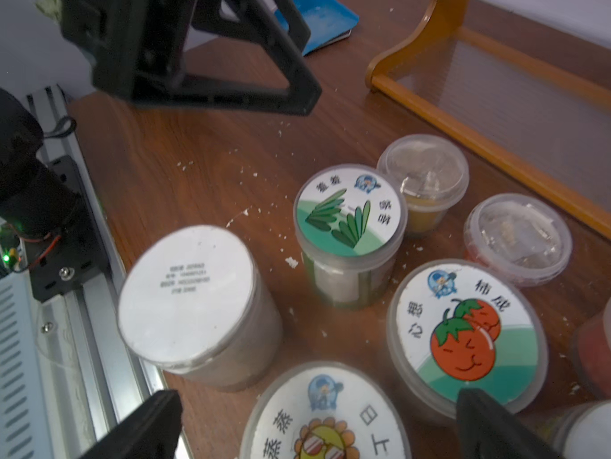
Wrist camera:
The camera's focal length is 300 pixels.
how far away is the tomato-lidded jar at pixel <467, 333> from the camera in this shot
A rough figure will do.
It's about 17 cm away.
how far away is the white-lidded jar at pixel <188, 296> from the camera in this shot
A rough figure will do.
It's about 17 cm away.
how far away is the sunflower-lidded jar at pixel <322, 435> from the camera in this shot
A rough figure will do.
It's about 15 cm away.
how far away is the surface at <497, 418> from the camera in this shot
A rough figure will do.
It's about 8 cm away.
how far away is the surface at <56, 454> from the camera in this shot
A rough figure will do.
It's about 22 cm away.
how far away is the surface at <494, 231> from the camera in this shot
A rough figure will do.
It's about 23 cm away.
